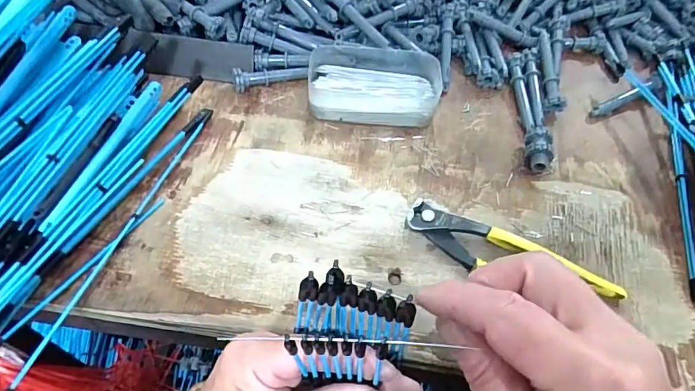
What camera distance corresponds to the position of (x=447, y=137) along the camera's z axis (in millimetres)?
428

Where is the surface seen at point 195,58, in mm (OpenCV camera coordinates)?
(-145, -131, 445)

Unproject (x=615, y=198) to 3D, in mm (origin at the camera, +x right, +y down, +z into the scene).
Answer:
(232, 2, 403)

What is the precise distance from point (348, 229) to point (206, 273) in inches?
4.35

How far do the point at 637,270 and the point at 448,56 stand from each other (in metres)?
0.257

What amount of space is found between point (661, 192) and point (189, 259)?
40.2 centimetres

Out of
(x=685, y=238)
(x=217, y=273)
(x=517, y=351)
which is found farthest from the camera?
(x=685, y=238)

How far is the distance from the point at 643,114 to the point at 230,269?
432 millimetres

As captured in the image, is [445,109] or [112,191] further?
[445,109]

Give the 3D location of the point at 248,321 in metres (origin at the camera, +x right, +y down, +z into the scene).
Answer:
(-0.068, 0.086, 0.317)

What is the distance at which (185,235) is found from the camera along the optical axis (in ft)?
1.153

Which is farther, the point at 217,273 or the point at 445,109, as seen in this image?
the point at 445,109

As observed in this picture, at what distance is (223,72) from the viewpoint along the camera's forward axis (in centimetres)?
44.6

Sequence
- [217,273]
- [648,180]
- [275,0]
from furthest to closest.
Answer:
[275,0], [648,180], [217,273]

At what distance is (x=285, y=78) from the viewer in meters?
0.449

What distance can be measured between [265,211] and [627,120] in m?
0.371

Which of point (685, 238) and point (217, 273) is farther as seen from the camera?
point (685, 238)

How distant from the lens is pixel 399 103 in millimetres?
424

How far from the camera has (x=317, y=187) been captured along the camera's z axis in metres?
0.387

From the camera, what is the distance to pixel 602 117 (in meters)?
0.464

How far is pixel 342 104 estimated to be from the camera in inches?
16.71

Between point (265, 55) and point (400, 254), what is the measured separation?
0.237 metres

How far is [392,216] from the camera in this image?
374 mm
